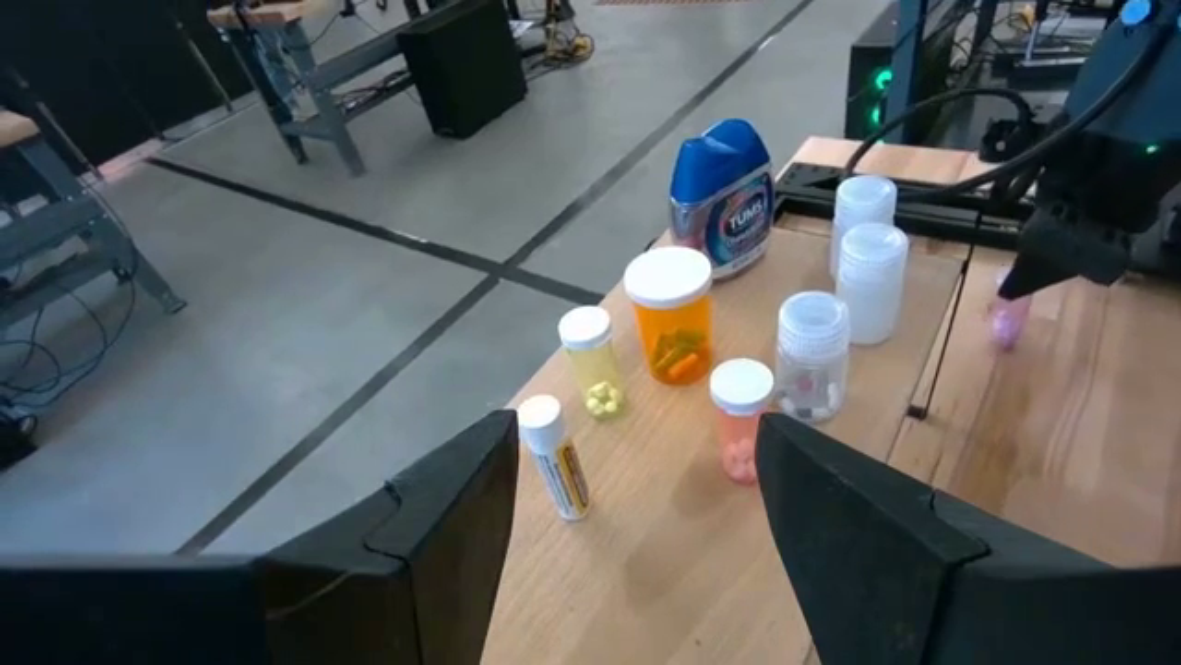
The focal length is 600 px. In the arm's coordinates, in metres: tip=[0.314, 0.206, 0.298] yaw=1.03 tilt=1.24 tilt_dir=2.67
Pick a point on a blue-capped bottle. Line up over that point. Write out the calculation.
Blue-capped bottle: pixel (724, 194)
Where the gripper would land: below the image
Error right in the image ≈ 0.050 m
Error up in the image ≈ 0.256 m
Image right, in the arm's axes = (cos(yaw), sin(yaw)) = (cos(1.03), sin(1.03)) = (0.515, 0.857)
Image up, in the arm's axes = (-sin(yaw), cos(yaw)) = (-0.857, 0.515)
Move = error right * image right + error up * image up = 0.050 * (0.515, 0.857) + 0.256 * (-0.857, 0.515) = (-0.194, 0.175) m
Goal = tip + move = (0.314, 0.206) + (-0.194, 0.175) = (0.120, 0.381) m
Length of the move = sqrt((-0.194)^2 + 0.175^2) = 0.261 m
Already lined up (within 0.02 m)? 0.261 >= 0.02, so no
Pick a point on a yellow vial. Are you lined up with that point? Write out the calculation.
Yellow vial: pixel (584, 326)
Where the gripper would land: below the image
Error right in the image ≈ -0.036 m
Error up in the image ≈ 0.164 m
Image right, in the arm's axes = (cos(yaw), sin(yaw)) = (cos(1.03), sin(1.03)) = (0.515, 0.857)
Image up, in the arm's axes = (-sin(yaw), cos(yaw)) = (-0.857, 0.515)
Move = error right * image right + error up * image up = -0.036 * (0.515, 0.857) + 0.164 * (-0.857, 0.515) = (-0.159, 0.054) m
Goal = tip + move = (0.314, 0.206) + (-0.159, 0.054) = (0.155, 0.260) m
Length of the move = sqrt((-0.159)^2 + 0.054^2) = 0.168 m
Lined up (within 0.02 m)? 0.168 >= 0.02, so no
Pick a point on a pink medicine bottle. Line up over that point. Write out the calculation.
Pink medicine bottle: pixel (740, 379)
Where the gripper would land: below the image
Error right in the image ≈ 0.032 m
Error up in the image ≈ 0.112 m
Image right, in the arm's axes = (cos(yaw), sin(yaw)) = (cos(1.03), sin(1.03)) = (0.515, 0.857)
Image up, in the arm's axes = (-sin(yaw), cos(yaw)) = (-0.857, 0.515)
Move = error right * image right + error up * image up = 0.032 * (0.515, 0.857) + 0.112 * (-0.857, 0.515) = (-0.080, 0.085) m
Goal = tip + move = (0.314, 0.206) + (-0.080, 0.085) = (0.234, 0.291) m
Length of the move = sqrt((-0.080)^2 + 0.085^2) = 0.117 m
Already lined up (within 0.02 m)? 0.117 >= 0.02, so no
